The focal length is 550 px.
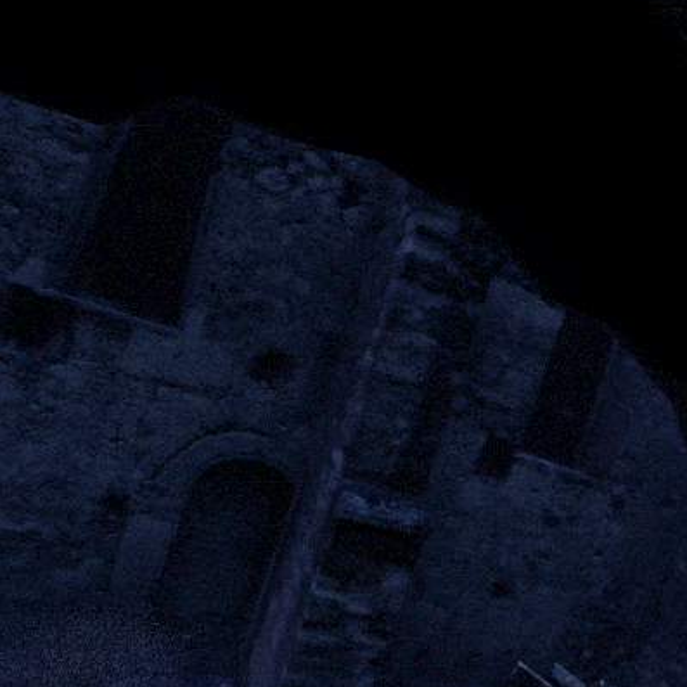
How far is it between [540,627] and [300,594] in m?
3.23

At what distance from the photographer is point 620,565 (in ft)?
18.5

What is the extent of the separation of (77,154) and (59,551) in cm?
309

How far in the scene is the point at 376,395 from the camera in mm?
3688

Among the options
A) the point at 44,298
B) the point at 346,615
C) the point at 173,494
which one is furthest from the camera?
the point at 173,494

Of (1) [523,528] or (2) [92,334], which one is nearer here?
(2) [92,334]

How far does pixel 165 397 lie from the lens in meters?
4.62

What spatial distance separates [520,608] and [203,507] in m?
3.35

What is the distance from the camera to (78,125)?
14.4 feet

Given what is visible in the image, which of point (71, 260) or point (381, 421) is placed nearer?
point (381, 421)

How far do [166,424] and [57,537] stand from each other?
121 cm

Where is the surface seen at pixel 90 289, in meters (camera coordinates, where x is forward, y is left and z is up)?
(4.78, 2.06, 0.43)

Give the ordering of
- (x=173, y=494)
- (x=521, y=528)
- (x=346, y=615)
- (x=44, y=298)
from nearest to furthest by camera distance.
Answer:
(x=346, y=615), (x=44, y=298), (x=173, y=494), (x=521, y=528)

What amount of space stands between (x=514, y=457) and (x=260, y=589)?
2681 mm

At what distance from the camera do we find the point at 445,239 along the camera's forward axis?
3749 mm

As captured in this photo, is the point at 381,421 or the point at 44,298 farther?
the point at 44,298

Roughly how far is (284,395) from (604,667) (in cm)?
468

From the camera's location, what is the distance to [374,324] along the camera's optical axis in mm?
4018

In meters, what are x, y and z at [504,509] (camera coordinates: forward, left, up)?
(5.32, -1.61, -1.66)

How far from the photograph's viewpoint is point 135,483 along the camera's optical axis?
182 inches

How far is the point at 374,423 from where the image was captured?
3.69 meters

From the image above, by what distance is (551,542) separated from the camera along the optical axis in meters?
5.45

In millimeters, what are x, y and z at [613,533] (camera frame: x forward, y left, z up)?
(5599, -2891, -2039)
